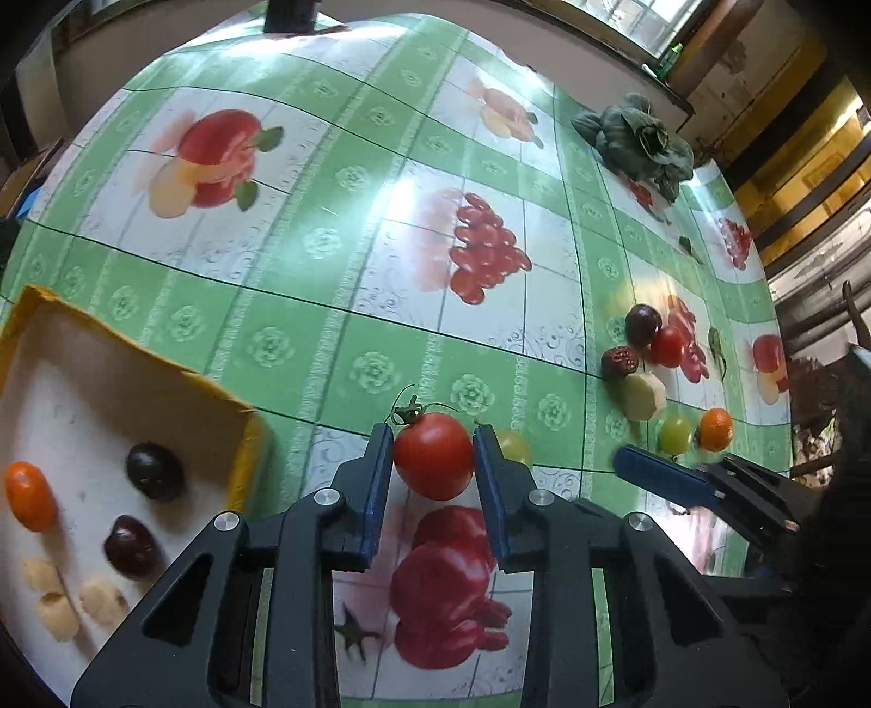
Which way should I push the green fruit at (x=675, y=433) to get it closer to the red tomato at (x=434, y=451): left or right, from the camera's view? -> left
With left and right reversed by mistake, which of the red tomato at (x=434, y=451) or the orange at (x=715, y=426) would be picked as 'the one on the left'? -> the orange
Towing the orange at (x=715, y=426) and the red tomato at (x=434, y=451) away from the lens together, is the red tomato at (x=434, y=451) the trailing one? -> yes
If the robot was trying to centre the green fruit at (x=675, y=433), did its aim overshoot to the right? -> no
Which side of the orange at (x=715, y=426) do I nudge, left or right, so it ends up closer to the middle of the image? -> right
